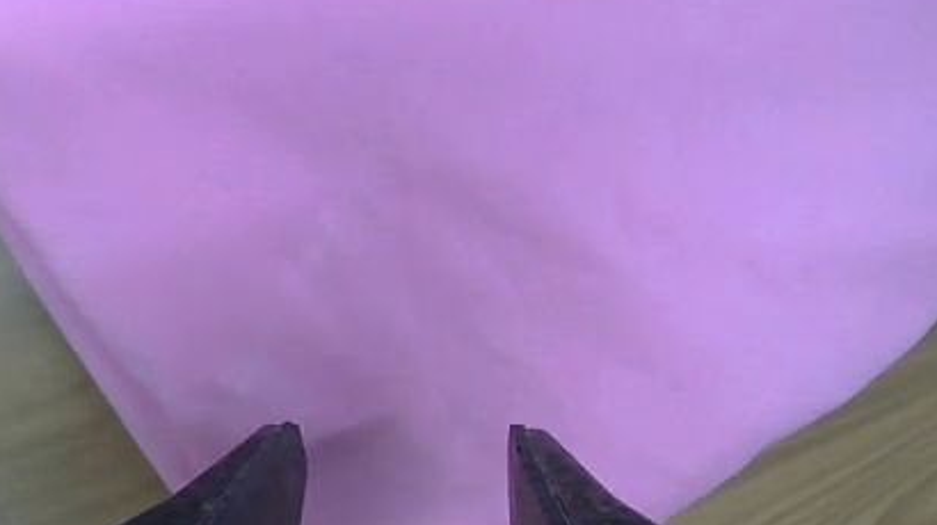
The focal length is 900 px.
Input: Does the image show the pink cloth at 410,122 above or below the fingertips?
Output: Above.
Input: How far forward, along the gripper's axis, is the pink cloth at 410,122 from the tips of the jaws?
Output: 69 millimeters.
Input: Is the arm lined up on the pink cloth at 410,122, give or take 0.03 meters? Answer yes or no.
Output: Yes.
